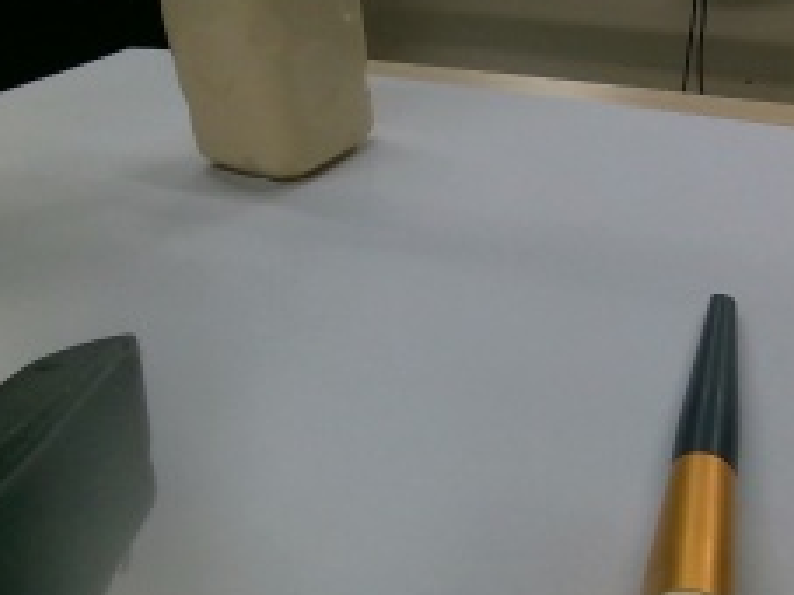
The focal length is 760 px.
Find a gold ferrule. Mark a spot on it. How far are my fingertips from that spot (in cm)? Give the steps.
Where the fingertips would meet: pixel (506, 354), depth ≈ 11.2 cm
Gold ferrule: pixel (697, 516), depth ≈ 17.7 cm
Forward = object depth - fingertip depth = 17.7 - 11.2 = 6.5 cm
Right of the fingertips ≈ 5.0 cm
Down from the fingertips ≈ 4.1 cm
Straight-line distance = √(forward² + right² + down²) = √(6.5² + 5.0² + 4.1²) = 9.2 cm
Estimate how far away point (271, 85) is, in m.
0.366
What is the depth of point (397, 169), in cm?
40.4
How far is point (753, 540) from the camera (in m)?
0.189
